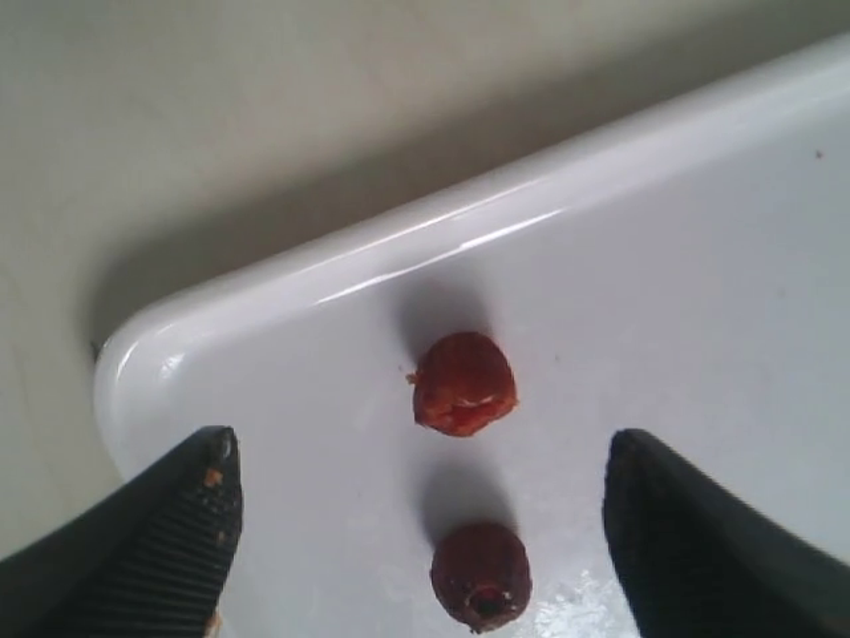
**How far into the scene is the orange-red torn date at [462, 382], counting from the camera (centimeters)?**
16.2 cm.

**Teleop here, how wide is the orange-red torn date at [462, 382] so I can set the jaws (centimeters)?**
2.7 cm.

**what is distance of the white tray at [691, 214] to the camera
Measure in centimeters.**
17.1 cm.

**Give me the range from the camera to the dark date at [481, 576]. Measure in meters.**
0.179 m.

